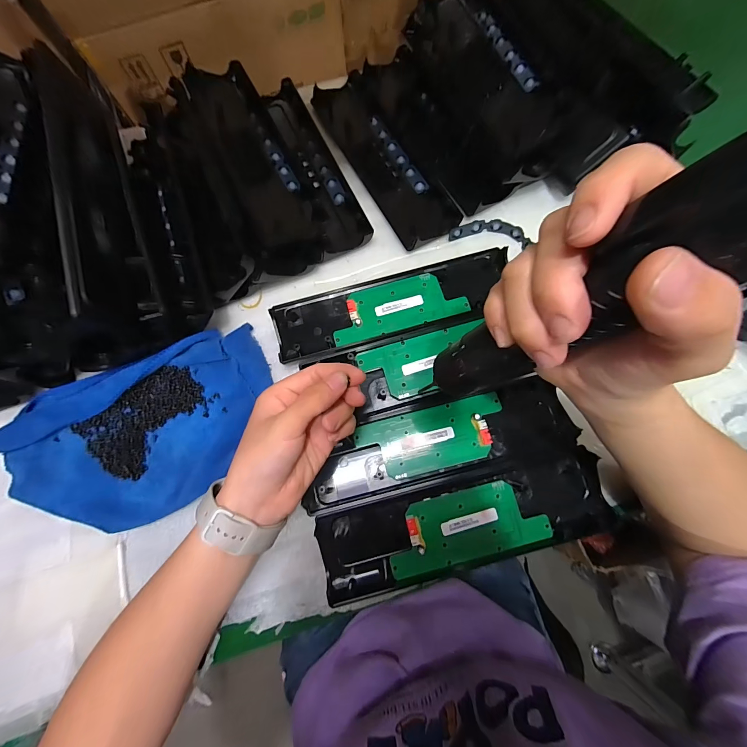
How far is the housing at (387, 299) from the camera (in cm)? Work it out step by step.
Edges: (276, 335), (500, 276)
Physical size ≈ 23.4 cm
Size in the image = sqrt((500 - 276)^2 + (335 - 276)^2) = 232 px
Focal length ≈ 330 px
Depth = focal length * physical size / size in the image = 330 * 23.4 / 232 = 33.3 cm
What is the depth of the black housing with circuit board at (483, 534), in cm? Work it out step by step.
Edges: (324, 562), (598, 486)
Physical size ≈ 24.2 cm
Size in the image = sqrt((598 - 324)^2 + (562 - 486)^2) = 284 px
Depth = focal length * physical size / size in the image = 330 * 24.2 / 284 = 28.1 cm
